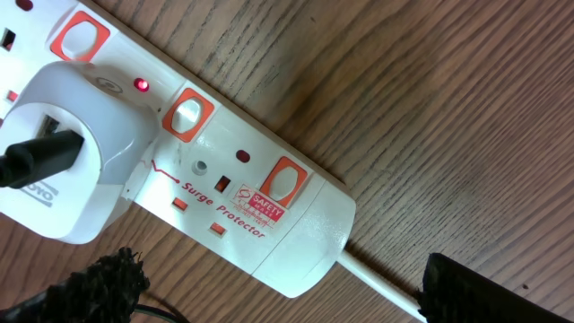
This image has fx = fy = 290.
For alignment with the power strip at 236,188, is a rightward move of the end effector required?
Nope.
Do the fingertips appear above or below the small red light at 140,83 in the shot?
Below.
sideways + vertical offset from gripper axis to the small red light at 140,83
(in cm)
6.4 centimetres to the left and 4.9 centimetres up.
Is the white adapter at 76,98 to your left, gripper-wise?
Yep.
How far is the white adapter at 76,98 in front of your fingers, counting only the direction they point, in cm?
2.4 centimetres.
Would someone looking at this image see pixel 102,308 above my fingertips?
Nope.
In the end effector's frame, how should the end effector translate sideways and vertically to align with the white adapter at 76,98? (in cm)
6.9 centimetres to the left and 5.0 centimetres up.
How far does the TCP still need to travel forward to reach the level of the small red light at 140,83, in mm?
58 millimetres.
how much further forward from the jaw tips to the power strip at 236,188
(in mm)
49 millimetres.
